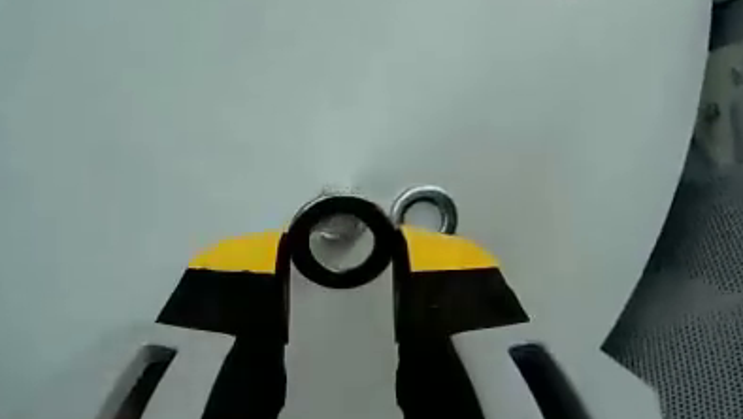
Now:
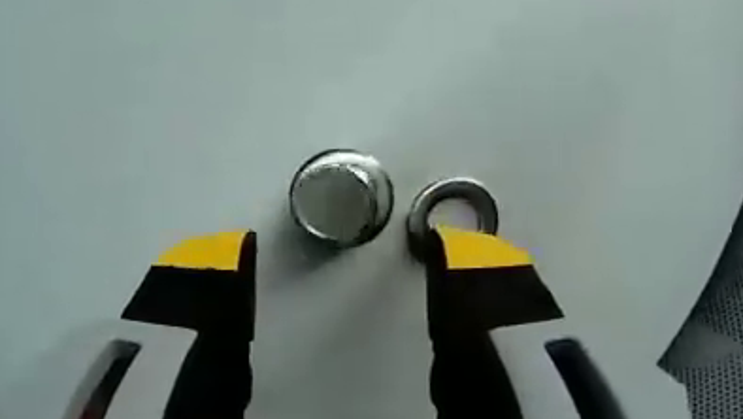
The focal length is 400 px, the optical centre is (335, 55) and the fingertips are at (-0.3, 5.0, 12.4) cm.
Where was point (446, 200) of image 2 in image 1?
[415, 205]
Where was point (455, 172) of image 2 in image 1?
[423, 183]
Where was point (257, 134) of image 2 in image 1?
[261, 173]
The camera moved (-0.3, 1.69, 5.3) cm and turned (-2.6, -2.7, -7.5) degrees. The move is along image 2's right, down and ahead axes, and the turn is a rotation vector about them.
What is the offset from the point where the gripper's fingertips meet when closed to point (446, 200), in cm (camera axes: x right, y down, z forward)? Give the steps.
Same point in image 1: (415, 205)
Lens distortion: too large to triangulate
Depth ≈ 14.4 cm
Right of the camera ≈ 4.3 cm
Down from the camera ≈ 5.6 cm
From the fingertips = (right, down, depth) - fingertips = (4.3, 5.6, 14.4) - (-0.3, 5.0, 12.4) = (4.6, 0.6, 2.0) cm
Is that point where the fingertips would close? no
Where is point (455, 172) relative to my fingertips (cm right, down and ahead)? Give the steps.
Same point in image 1: (423, 183)
Lens distortion: too large to triangulate
Depth ≈ 14.8 cm
Right of the camera ≈ 4.7 cm
Down from the camera ≈ 4.6 cm
From the fingertips = (right, down, depth) - fingertips = (4.7, 4.6, 14.8) - (-0.3, 5.0, 12.4) = (5.0, -0.4, 2.4) cm
Is that point where the fingertips would close? no
